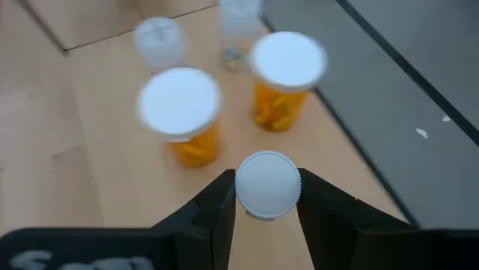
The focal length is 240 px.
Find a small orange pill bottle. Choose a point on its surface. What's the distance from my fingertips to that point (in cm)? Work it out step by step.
Where the fingertips would meet: at (263, 177), depth ≈ 10.9 cm
Small orange pill bottle: at (288, 61), depth ≈ 14.7 cm
Ahead = object depth - fingertip depth = 14.7 - 10.9 = 3.8 cm
Right of the fingertips ≈ 1.9 cm
Down from the fingertips ≈ -6.4 cm
Straight-line distance = √(ahead² + right² + down²) = √(3.8² + 1.9² + (-6.4)²) = 7.7 cm
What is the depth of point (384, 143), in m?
1.16
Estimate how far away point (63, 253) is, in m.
0.04
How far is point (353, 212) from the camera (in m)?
0.07
